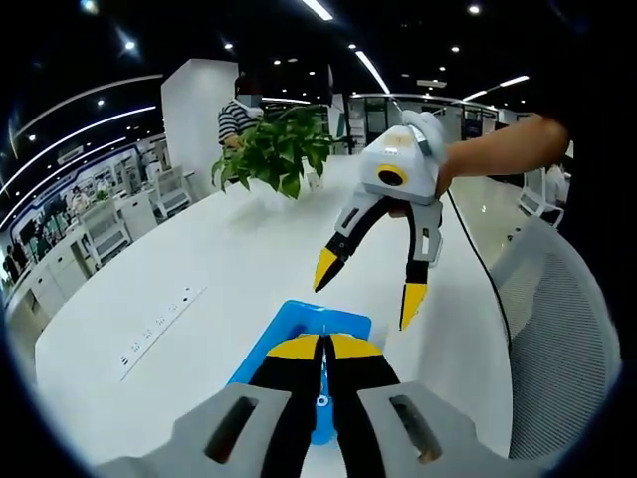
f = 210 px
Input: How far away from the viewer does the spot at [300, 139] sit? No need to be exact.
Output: 57 centimetres.
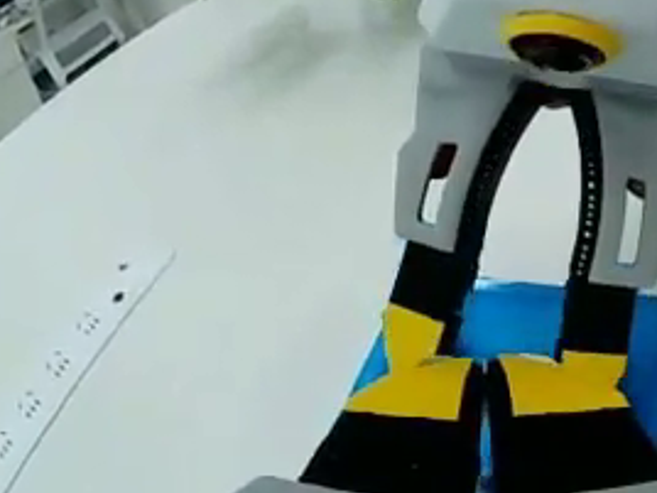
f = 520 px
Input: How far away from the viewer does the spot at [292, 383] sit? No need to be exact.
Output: 28 centimetres.
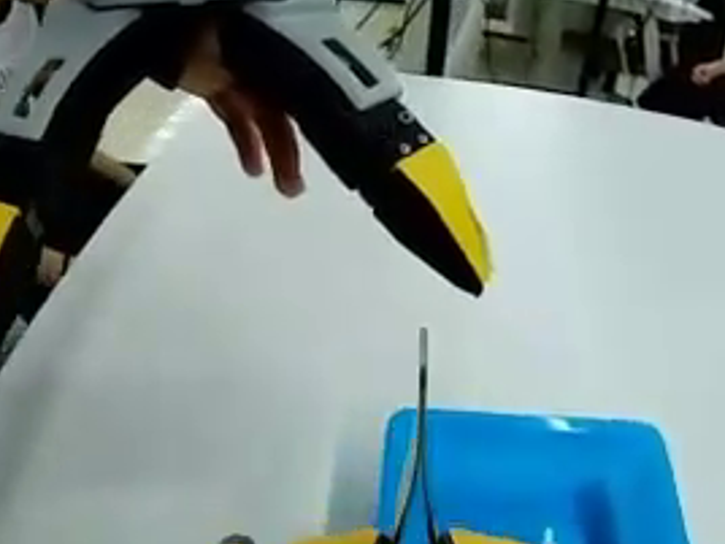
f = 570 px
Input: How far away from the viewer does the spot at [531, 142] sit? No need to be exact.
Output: 57 centimetres.
